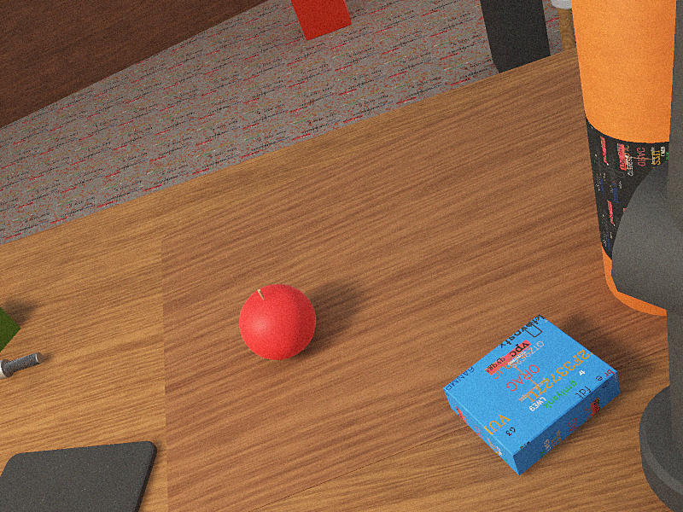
Depth to point column 6, row 299, please. In m, please. No need to be exact. Answer: Approximately 0.81 m
Note to self: check how much farther the bolt at column 19, row 364 is from the camera than the box at column 532, row 392. In m, please. No need to be exact. Answer: Approximately 0.22 m
I'd like the distance from the camera to point column 370, row 441. In m, please. No need to be exact. Answer: Approximately 0.52 m
Point column 242, row 77 — depth in m? No need to be exact. Answer: Approximately 2.87 m
what depth is point column 596, row 75 at
In m, please. No need to be exact. Answer: Approximately 0.41 m
For my depth test, please say which of point column 532, row 432 and point column 72, row 497 is the farther object. Answer: Point column 72, row 497
What's the z-distance of point column 85, row 193 from the camera in m? No need to be exact. Answer: Approximately 2.62 m
